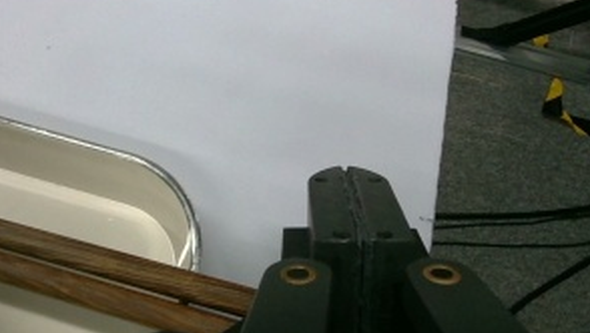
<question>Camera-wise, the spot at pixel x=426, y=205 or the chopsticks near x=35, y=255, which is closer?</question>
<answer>the chopsticks near x=35, y=255</answer>
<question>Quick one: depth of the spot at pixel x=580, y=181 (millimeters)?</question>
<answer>890 mm</answer>
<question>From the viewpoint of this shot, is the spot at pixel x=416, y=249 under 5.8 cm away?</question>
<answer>no</answer>
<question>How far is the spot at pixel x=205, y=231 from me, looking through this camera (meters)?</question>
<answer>0.127 m</answer>
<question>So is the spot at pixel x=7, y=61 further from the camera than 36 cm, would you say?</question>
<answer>no</answer>
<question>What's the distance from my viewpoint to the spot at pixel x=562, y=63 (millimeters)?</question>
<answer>1041 mm</answer>
